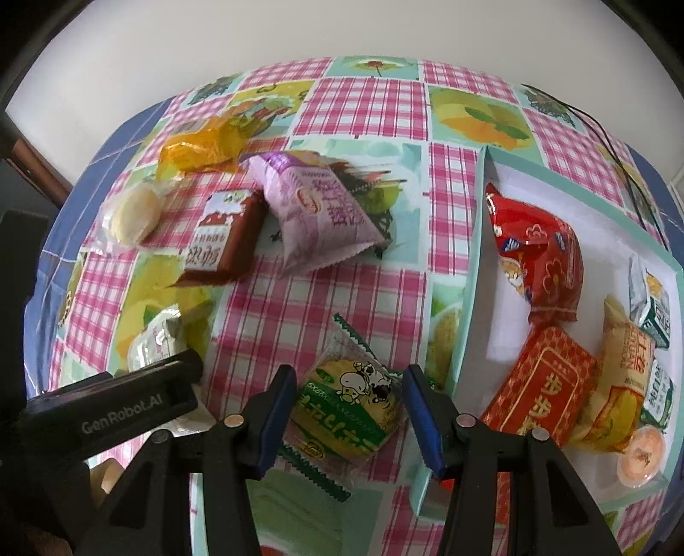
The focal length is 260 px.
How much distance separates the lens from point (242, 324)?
0.154 meters

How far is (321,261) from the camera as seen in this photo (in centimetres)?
13.4

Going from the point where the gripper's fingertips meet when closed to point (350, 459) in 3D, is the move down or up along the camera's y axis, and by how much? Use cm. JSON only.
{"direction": "down", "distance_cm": 3.8}

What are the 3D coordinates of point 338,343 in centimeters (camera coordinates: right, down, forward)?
(-0.4, 2.0, 12.8)

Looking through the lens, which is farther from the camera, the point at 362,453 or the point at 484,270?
the point at 484,270

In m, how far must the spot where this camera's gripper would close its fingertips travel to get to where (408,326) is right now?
0.043

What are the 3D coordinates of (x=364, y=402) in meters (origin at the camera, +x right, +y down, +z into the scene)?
(0.008, 0.045, 0.112)

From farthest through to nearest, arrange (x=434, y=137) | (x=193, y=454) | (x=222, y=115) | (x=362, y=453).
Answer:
(x=222, y=115) → (x=434, y=137) → (x=362, y=453) → (x=193, y=454)

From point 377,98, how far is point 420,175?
11.9 centimetres

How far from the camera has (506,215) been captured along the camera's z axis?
0.117 metres

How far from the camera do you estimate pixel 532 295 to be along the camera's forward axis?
0.098 m

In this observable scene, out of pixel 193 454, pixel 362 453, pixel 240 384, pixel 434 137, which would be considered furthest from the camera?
pixel 434 137

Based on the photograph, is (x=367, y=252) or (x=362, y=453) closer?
(x=362, y=453)

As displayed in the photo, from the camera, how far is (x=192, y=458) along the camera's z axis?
6.1cm

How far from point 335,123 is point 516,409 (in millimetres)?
255

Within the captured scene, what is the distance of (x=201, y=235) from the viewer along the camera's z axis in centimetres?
15.0

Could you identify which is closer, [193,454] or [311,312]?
[193,454]

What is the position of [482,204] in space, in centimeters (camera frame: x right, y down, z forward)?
(7.7, -5.5, 12.7)

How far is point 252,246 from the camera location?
0.530 feet

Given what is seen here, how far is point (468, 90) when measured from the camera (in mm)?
207

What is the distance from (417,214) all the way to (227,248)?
0.124m

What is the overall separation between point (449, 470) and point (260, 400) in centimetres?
6.8

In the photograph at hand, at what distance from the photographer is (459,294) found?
14.6 centimetres

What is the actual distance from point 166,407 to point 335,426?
7.3 cm

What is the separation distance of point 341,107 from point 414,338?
0.735ft

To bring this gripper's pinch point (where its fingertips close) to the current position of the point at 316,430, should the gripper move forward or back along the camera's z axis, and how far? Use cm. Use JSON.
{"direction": "back", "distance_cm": 1.9}

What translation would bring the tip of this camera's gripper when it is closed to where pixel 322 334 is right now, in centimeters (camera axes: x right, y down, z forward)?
(-1.5, -1.8, 1.8)
